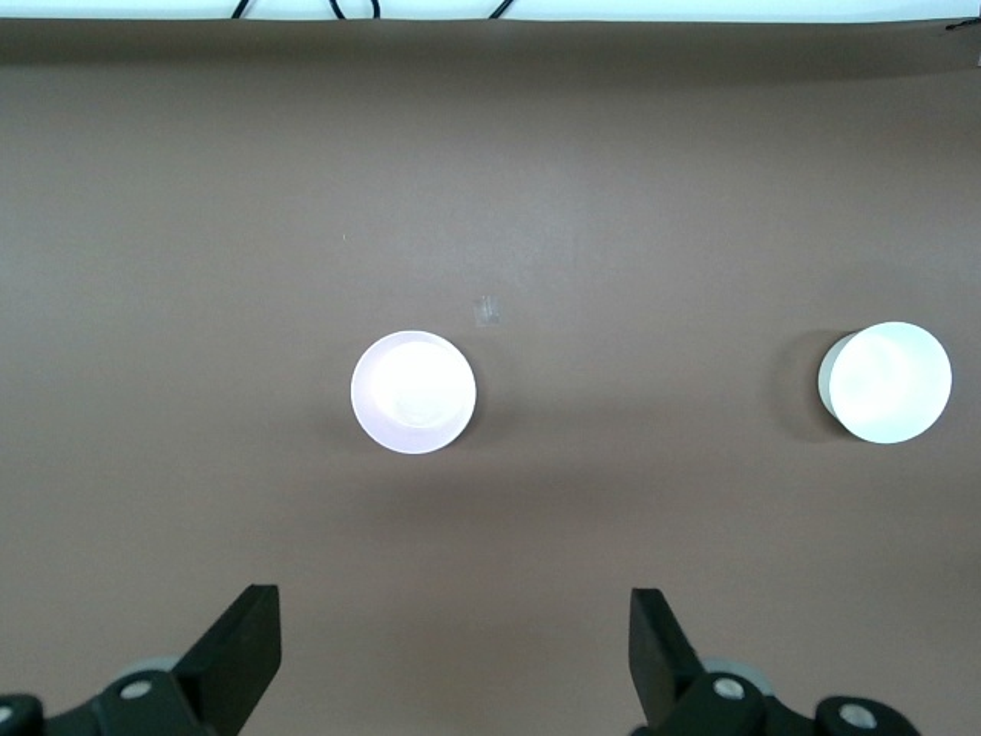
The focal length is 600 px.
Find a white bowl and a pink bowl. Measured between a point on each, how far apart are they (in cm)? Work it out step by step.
White bowl: pixel (886, 384), depth ≈ 59.8 cm
Pink bowl: pixel (413, 393), depth ≈ 60.7 cm
Difference in the image plane ≈ 48.1 cm
Depth difference = 60.7 − 59.8 = 0.9 cm
Total distance = √(difference in the image plane² + depth difference²) = √(48.1² + 0.9²) = 48.1 cm
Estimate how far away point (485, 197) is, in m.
0.591
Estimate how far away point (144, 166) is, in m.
0.588
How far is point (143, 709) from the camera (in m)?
0.098
